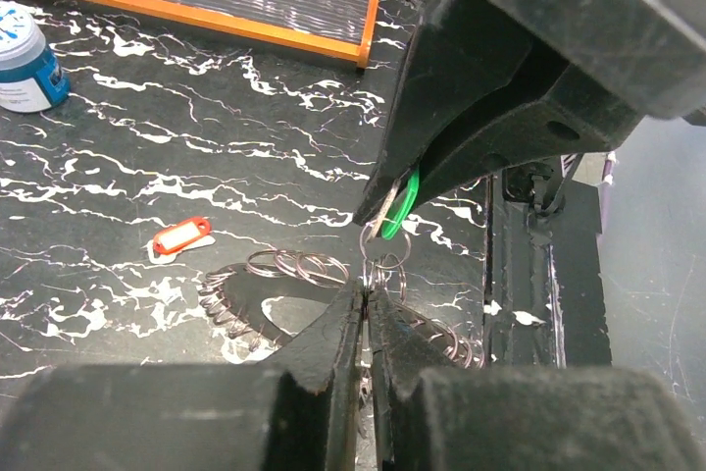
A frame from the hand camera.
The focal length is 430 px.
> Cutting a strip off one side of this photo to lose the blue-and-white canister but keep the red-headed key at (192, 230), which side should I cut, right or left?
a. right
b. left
b
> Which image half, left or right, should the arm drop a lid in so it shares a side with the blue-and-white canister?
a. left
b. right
a
